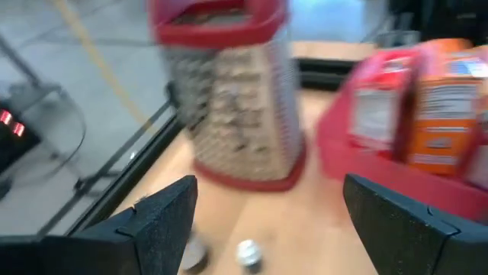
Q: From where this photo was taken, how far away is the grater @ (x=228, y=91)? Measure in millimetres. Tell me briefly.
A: About 223 mm.
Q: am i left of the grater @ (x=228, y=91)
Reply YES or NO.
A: NO
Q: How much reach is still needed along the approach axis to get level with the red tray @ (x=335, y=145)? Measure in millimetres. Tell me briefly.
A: It's 142 mm.
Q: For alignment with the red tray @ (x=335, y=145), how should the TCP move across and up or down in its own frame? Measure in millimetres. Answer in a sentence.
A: Move the gripper 82 mm to the right and 37 mm down.
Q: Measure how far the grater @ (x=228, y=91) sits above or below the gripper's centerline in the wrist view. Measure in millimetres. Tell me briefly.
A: I'd say 20 mm up.
